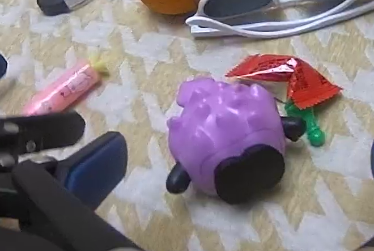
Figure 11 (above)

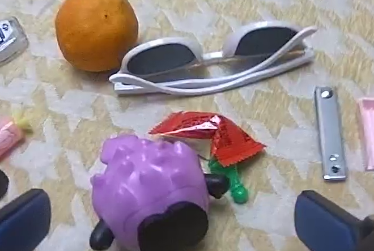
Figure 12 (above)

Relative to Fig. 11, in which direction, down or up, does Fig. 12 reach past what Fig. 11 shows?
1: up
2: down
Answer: 1
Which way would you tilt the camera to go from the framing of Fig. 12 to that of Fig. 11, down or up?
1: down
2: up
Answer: 1
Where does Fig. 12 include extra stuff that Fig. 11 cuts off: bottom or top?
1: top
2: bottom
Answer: 1
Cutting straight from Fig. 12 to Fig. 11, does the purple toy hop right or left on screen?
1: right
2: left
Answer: 1
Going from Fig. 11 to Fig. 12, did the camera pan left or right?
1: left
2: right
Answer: 2
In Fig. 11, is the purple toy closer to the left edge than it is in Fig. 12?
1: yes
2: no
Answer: 2
